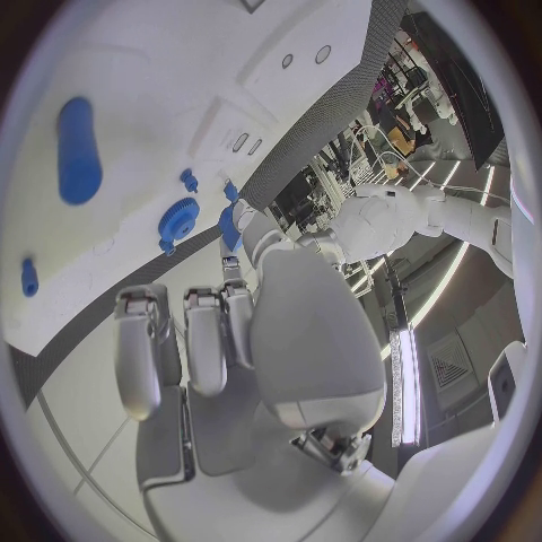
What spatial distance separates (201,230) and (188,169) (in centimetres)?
19.2

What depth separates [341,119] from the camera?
1.057 ft

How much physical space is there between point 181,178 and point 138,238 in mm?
82

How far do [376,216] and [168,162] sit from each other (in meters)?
0.278

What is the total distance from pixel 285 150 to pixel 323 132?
165 millimetres

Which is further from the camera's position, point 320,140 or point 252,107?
point 320,140

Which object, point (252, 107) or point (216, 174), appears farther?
point (216, 174)

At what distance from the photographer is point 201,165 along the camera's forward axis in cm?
14.8

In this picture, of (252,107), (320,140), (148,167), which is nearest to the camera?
(148,167)

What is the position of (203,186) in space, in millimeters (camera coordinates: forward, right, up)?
(188, -85, 93)

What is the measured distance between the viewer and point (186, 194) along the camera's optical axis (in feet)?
0.556

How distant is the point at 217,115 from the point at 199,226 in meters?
0.210

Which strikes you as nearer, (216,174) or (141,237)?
(141,237)

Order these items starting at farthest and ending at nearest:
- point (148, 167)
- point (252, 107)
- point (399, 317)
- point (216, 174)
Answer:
point (399, 317) > point (216, 174) > point (252, 107) > point (148, 167)

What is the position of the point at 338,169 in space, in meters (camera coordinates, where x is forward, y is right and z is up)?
(0.617, 0.349, 0.388)

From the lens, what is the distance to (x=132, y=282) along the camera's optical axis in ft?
0.688

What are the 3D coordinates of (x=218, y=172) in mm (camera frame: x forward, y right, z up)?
(186, -64, 109)

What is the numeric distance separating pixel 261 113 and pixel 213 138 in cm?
5.9

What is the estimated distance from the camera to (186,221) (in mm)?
182

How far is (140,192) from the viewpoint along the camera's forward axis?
103 mm

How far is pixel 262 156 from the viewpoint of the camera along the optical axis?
240 mm

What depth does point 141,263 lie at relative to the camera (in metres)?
0.195

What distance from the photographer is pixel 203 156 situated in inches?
5.18
